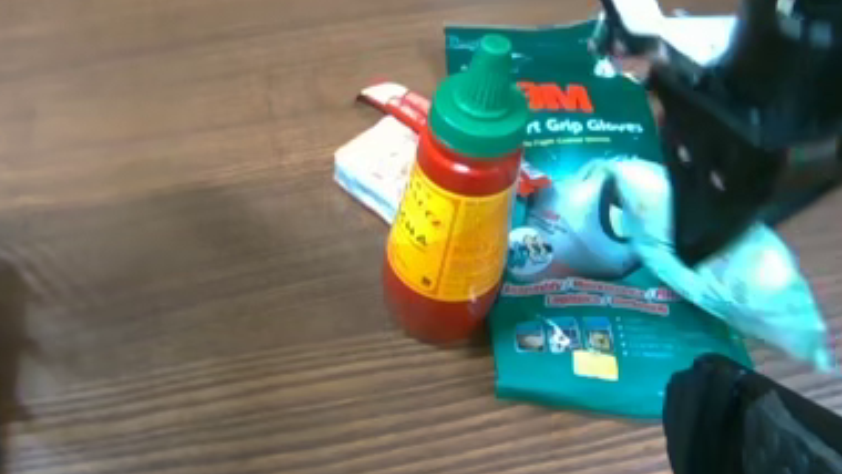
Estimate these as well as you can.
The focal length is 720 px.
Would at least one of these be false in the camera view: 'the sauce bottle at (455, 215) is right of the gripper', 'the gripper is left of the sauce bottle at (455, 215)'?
No
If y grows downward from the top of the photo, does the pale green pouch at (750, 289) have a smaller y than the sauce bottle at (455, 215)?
No
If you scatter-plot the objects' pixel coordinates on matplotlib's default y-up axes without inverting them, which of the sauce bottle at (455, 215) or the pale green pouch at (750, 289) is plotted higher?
The pale green pouch
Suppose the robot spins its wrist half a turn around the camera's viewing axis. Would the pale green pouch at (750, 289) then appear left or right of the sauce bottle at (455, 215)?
Left
